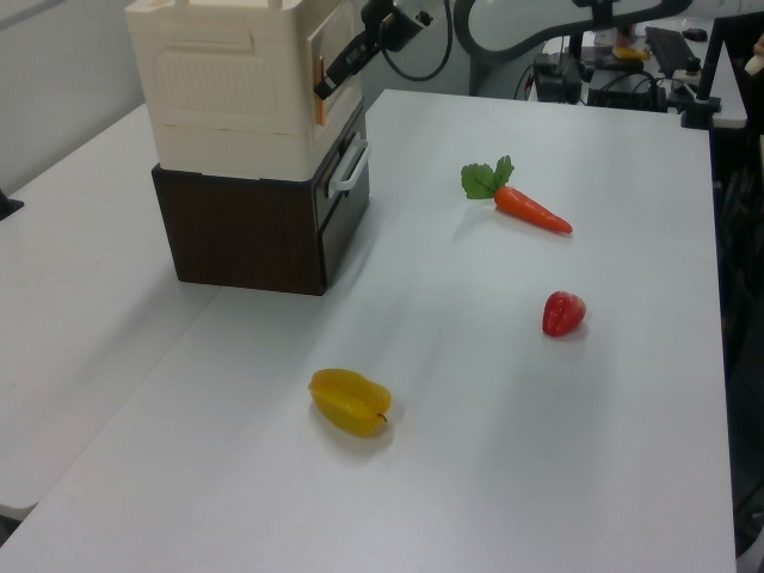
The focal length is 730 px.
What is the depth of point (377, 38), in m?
0.959
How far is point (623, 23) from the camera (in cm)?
80.6
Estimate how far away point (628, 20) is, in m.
0.803
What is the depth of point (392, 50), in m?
0.976
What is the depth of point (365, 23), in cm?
95.7
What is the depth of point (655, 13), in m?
0.797
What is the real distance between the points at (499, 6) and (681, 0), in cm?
19.4
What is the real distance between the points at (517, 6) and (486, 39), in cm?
4.8
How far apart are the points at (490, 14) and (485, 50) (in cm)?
4.2
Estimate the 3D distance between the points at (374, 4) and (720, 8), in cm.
41.6
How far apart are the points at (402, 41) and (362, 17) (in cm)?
6.2
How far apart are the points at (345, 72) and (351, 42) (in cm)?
4.7
